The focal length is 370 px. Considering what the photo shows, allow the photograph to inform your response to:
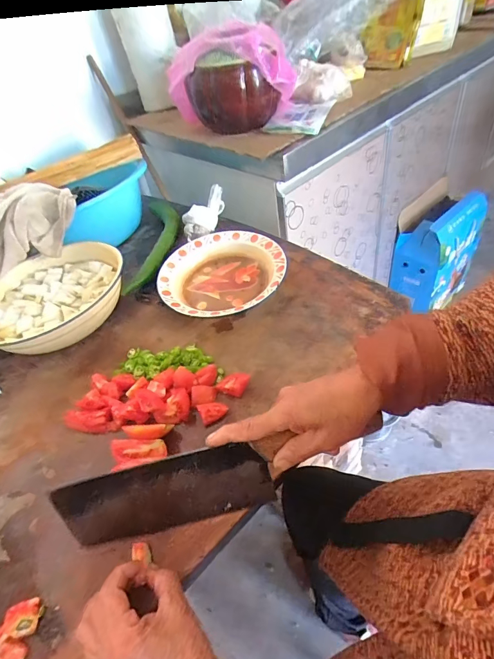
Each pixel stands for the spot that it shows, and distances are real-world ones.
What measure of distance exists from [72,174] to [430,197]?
107.4cm

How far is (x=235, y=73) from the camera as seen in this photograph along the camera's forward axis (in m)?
0.625

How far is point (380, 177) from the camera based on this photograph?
988 millimetres

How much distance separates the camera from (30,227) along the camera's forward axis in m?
0.604

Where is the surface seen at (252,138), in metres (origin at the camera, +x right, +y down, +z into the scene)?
(0.010, -0.365, 0.704)

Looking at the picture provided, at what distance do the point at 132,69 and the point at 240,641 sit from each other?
1.318 meters

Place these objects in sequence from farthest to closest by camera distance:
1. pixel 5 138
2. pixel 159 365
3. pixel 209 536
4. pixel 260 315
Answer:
1. pixel 5 138
2. pixel 260 315
3. pixel 159 365
4. pixel 209 536

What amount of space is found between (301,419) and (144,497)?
0.178m

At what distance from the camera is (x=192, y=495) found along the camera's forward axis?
1.206 feet

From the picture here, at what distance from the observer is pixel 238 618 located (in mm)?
820

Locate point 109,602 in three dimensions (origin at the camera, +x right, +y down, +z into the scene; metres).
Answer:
(-0.112, 0.223, 0.301)

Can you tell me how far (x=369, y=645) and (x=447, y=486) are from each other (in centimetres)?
20.2

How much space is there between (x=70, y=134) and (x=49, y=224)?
0.502 meters

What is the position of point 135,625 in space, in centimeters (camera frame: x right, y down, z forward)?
(-8.8, 23.5, 29.2)

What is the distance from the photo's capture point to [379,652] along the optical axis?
38.7 centimetres

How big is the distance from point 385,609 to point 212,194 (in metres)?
0.695

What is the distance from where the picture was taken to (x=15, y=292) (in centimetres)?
62.9

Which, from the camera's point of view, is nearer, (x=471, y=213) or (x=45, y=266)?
(x=45, y=266)

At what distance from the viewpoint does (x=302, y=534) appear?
616 mm

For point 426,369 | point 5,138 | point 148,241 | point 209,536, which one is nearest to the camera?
point 426,369

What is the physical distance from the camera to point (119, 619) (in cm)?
29.3

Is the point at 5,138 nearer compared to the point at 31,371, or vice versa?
the point at 31,371

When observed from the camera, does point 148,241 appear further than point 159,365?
Yes
